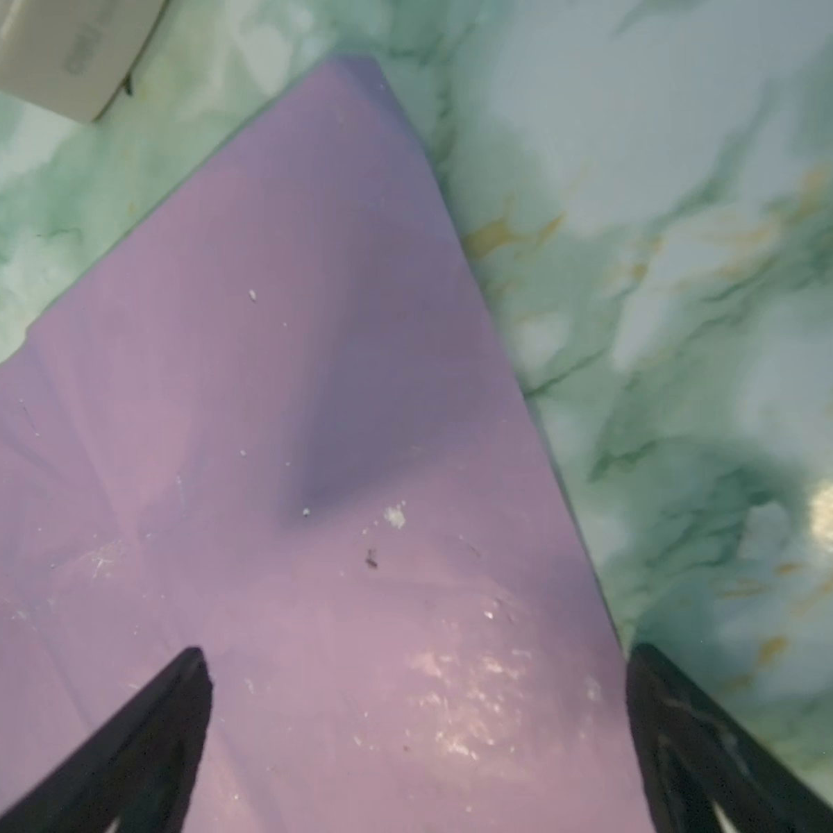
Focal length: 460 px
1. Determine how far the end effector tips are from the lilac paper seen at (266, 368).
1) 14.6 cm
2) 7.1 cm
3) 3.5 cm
2
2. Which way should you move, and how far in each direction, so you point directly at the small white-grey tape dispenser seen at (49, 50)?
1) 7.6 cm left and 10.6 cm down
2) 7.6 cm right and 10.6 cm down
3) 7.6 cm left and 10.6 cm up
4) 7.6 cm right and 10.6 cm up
3
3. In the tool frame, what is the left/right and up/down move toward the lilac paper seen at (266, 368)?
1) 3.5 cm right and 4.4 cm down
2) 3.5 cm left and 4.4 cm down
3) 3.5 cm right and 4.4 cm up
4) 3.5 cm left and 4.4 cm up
4
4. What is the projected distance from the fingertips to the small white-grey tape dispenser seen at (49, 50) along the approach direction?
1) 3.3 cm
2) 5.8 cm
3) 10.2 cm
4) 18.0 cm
2
